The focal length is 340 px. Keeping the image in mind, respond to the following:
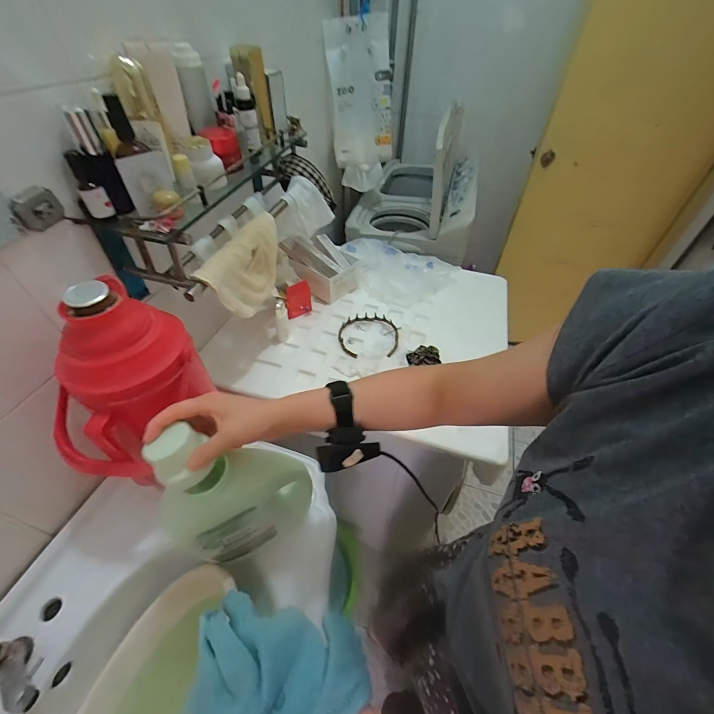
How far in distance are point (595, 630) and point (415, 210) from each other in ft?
4.87

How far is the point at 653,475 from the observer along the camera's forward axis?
18.0 cm

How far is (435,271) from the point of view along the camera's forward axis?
3.163 ft

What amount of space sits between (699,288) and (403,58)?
186.9cm

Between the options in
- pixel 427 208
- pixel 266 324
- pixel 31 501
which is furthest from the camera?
pixel 427 208

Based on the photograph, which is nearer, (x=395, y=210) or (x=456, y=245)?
(x=456, y=245)

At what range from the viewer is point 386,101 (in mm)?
1127

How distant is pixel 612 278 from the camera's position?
0.26 metres

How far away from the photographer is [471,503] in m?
1.40

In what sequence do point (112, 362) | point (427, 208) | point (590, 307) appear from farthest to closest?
point (427, 208) > point (112, 362) > point (590, 307)

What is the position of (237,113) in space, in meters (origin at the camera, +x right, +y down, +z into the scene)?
(-0.216, -0.440, 0.612)

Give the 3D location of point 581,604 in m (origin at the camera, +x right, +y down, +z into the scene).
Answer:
(0.129, 0.142, 0.194)

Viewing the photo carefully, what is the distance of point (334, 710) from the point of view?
9.79 inches

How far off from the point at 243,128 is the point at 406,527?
4.133 ft

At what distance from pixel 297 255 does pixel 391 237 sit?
449 mm

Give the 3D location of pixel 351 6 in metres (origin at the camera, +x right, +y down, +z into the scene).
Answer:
(-0.017, -1.088, 1.047)

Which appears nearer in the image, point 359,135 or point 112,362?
point 112,362

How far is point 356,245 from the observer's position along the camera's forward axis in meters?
0.97

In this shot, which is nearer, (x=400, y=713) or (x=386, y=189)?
(x=400, y=713)

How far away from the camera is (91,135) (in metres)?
0.43

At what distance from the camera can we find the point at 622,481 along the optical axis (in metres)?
0.19

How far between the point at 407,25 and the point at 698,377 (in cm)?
188.2

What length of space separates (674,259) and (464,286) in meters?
1.69
